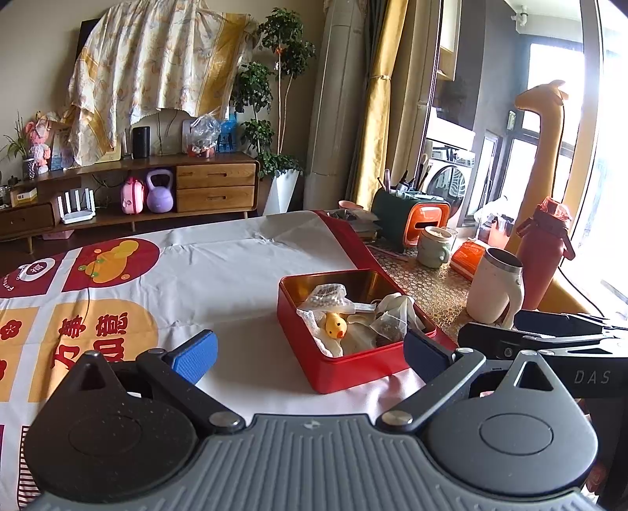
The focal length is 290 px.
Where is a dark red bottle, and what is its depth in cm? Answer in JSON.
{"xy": [546, 242], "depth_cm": 42.3}
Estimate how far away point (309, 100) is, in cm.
178.9
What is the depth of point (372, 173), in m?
1.747
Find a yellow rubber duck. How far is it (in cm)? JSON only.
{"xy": [334, 323], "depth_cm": 35.5}
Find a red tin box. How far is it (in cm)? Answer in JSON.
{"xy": [328, 375], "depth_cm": 31.2}
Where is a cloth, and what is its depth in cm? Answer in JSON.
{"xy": [151, 56], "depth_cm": 125.5}
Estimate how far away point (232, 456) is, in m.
0.043
